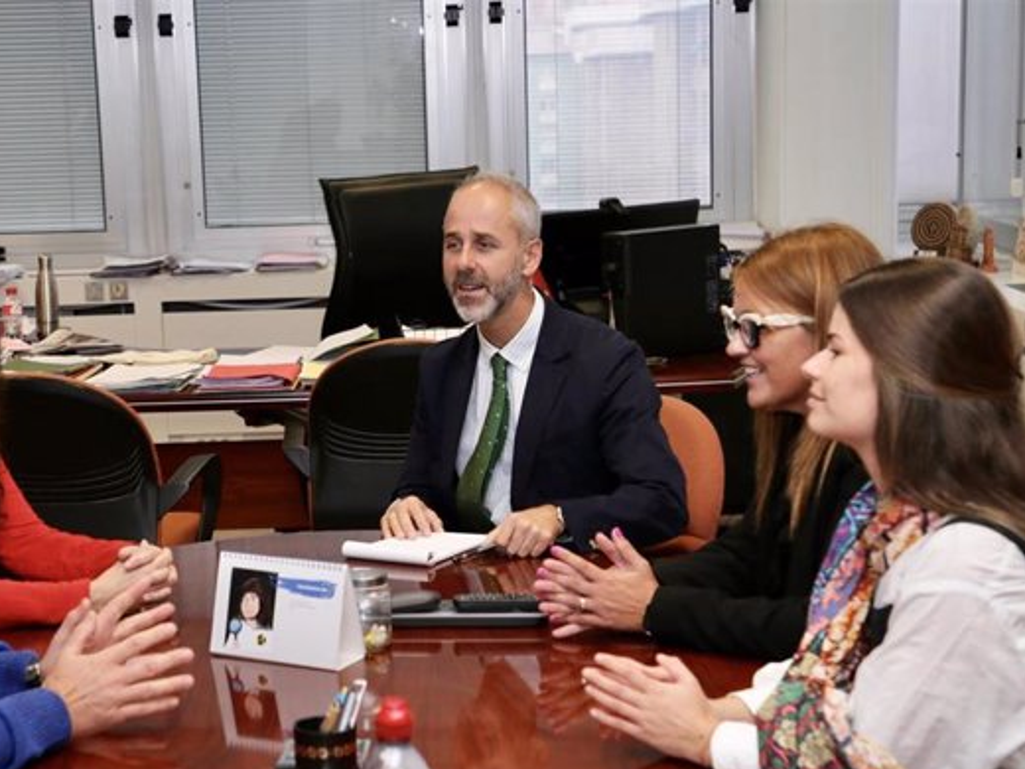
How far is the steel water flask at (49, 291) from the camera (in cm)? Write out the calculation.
Edge pixels: (44, 254), (47, 336)
Physical span parallel to the image plane ≈ 26.3 cm
Span in the image = √((47 − 44)² + (336 − 254)²) = 82 px
Focal length ≈ 1720 px
Depth = focal length × physical span ÷ span in the image = 1720 × 26.3 ÷ 82 = 551.7 cm
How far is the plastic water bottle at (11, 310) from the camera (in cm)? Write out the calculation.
Edge pixels: (11, 283), (11, 338)
Physical span parallel to the image plane ≈ 17.6 cm
Span in the image = 338 − 283 = 55 px
Depth = focal length × physical span ÷ span in the image = 1720 × 17.6 ÷ 55 = 550.4 cm
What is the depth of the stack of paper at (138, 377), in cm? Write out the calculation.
Edge pixels: (89, 378), (197, 376)
Physical span parallel to the image plane ≈ 29.4 cm
Span in the image = √((197 − 89)² + (378 − 376)²) = 108 px
Depth = focal length × physical span ÷ span in the image = 1720 × 29.4 ÷ 108 = 468.2 cm
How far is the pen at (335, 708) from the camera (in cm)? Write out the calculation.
Edge pixels: (340, 690), (329, 732)
Physical span parallel to the image plane ≈ 4.5 cm
Span in the image = √((340 − 329)² + (732 − 690)²) = 43 px
Depth = focal length × physical span ÷ span in the image = 1720 × 4.5 ÷ 43 = 180.0 cm
